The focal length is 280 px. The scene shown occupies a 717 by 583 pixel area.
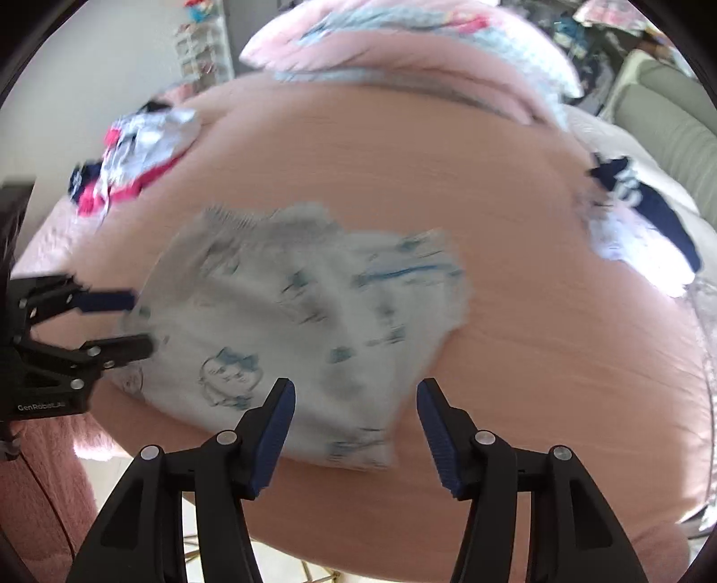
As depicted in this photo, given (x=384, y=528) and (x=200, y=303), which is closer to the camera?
(x=384, y=528)

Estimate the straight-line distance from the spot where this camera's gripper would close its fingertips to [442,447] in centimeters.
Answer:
5.7

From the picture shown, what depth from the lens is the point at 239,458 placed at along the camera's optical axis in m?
0.067

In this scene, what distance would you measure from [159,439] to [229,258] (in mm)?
148

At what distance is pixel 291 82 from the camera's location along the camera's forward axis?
0.629m

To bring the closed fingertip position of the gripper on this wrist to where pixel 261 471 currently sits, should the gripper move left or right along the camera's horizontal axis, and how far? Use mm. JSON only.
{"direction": "left", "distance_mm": 29}

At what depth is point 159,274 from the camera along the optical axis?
0.574 feet

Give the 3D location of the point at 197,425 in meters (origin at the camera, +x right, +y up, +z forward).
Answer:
(-0.102, -0.074, 0.145)

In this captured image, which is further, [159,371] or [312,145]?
[312,145]

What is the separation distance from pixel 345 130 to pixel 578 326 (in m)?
0.428

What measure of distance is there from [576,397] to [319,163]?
38.2 cm

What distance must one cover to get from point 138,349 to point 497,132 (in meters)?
0.637

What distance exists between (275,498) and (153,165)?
50.3cm

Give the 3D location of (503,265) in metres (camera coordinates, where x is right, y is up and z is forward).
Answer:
(0.139, 0.041, 0.237)

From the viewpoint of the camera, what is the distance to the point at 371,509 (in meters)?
0.139

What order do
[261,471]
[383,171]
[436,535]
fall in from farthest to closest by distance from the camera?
[383,171] > [436,535] > [261,471]

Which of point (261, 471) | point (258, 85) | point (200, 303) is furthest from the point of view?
point (258, 85)

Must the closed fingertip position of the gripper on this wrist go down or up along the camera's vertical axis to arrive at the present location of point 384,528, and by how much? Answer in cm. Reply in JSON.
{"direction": "down", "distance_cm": 9.8}

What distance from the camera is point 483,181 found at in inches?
12.37

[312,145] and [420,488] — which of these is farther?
[312,145]

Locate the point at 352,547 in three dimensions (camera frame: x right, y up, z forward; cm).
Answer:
(-0.3, -14.7, 12.5)

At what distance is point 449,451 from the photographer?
7.4cm

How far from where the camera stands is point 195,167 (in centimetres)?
34.7

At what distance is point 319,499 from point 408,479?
0.186 feet

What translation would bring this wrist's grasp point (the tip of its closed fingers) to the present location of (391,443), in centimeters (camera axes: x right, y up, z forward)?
(2.0, -4.8, 3.2)

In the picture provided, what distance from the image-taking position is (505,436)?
0.159 metres

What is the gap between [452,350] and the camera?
0.637 ft
